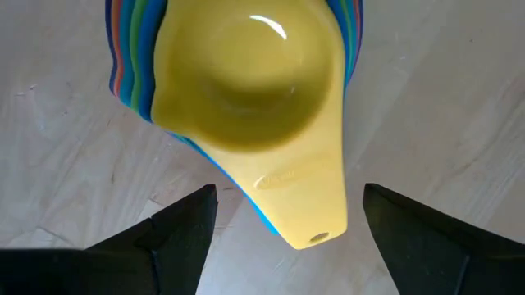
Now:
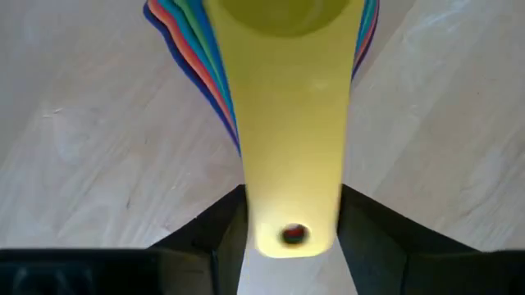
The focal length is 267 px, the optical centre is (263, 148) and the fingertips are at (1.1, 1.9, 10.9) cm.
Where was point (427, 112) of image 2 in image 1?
[416, 66]
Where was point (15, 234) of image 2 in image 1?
[8, 211]
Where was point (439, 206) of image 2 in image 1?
[435, 163]
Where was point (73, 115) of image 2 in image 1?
[47, 92]
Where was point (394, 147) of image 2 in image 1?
[383, 102]
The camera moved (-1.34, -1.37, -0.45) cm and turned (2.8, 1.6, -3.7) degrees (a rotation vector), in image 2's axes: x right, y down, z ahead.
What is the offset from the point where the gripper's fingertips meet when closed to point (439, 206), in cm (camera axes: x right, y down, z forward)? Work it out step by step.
In image 1: (435, 163)
Lens distortion: small
With the camera's turn undone = (435, 163) rotated by (-2.8, -1.6, 3.7) degrees = (424, 186)
Disparity in y = 186 − 206 = -20 px
Pixels from centre = 186 − 148 = 38 px
Depth = (focal length × move down − pixels from centre × move ahead) / disparity = (267 × (-1.37) − 38 × (-0.45)) / (-20) = (-365.79 − (-17.1)) / (-20) = -348.69 / (-20) = 17.4 cm
Right of the camera = (x − centre x) × depth / focal length = (439 − 263) × 17.4 / 267 = 11.5 cm
Down from the camera = (y − centre y) × depth / focal length = (206 − 148) × 17.4 / 267 = 3.8 cm
Offset = (right, down, depth) − fingertips = (11.5, 3.8, 17.4) − (1.1, 1.9, 10.9) = (10.4, 1.9, 6.5) cm
If I closed now, would that point be between the fingertips? no
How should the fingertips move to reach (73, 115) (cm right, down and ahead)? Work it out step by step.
In image 1: (47, 92)
Lens distortion: small
With the camera's turn undone = (47, 92) rotated by (-2.8, -1.6, 3.7) degrees = (40, 90)
Disparity in x = 40 − 73 = -33 px
Pixels from centre = 40 − 263 = -223 px
Depth = (focal length × move right − pixels from centre × move ahead) / disparity = (267 × (-1.34) − (-223) × (-0.45)) / (-33) = (-357.78 − 100.35) / (-33) = -458.13 / (-33) = 13.9 cm
Right of the camera = (x − centre x) × depth / focal length = (73 − 263) × 13.9 / 267 = -9.9 cm
Down from the camera = (y − centre y) × depth / focal length = (115 − 148) × 13.9 / 267 = -1.7 cm
Offset = (right, down, depth) − fingertips = (-9.9, -1.7, 13.9) − (1.1, 1.9, 10.9) = (-11.0, -3.6, 3.0) cm
If I closed now, would that point be between the fingertips? no
